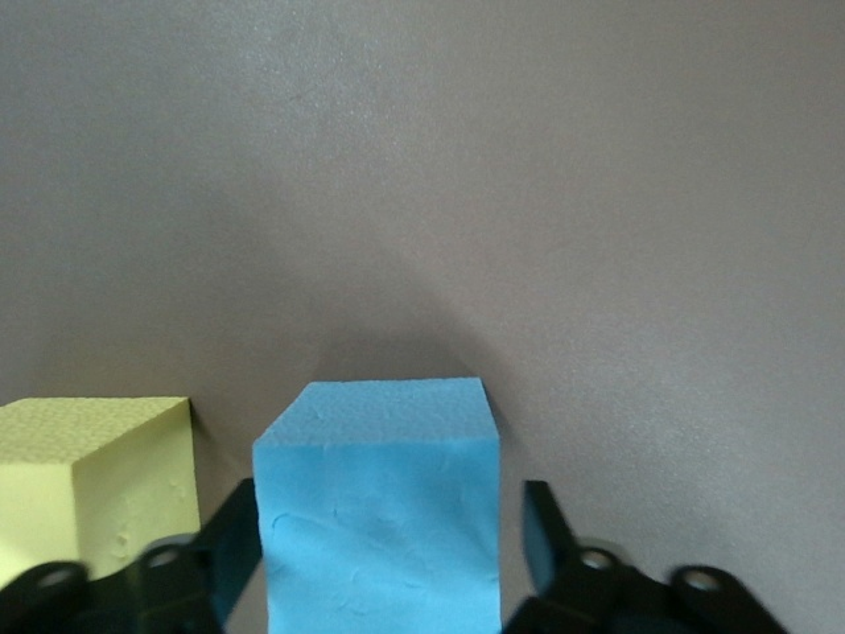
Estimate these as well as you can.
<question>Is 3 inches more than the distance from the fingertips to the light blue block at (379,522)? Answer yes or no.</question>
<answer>Yes.</answer>
